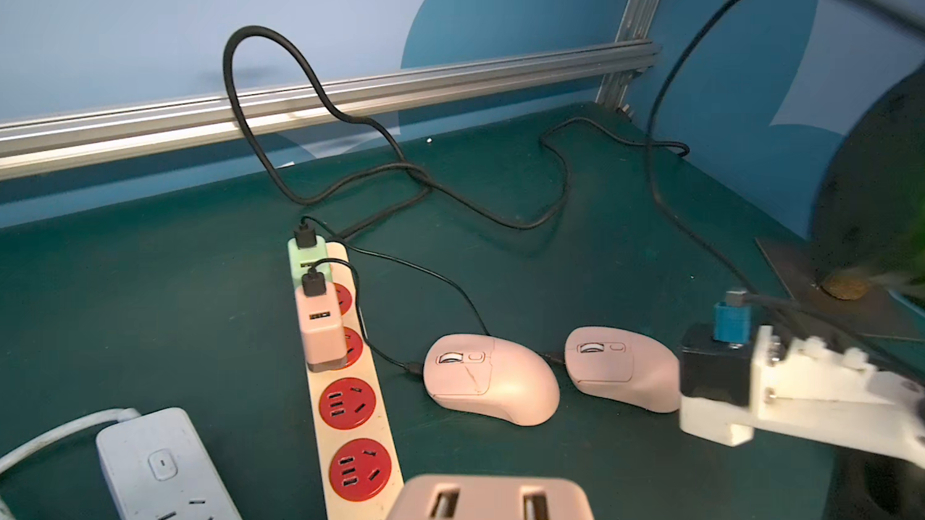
Which is it in the photo: is the pink mouse seen at column 491, row 376 to the left or to the right of the worktop seen at column 93, row 312?
right

Would a person carrying the red-socket strip seen at column 351, row 409 over to the worktop seen at column 93, row 312 have to move it toward the right or the left side of the photo?
left

In the image, should the red-socket strip seen at column 351, row 409 move up or down to reach the worktop seen at column 93, row 312?
up

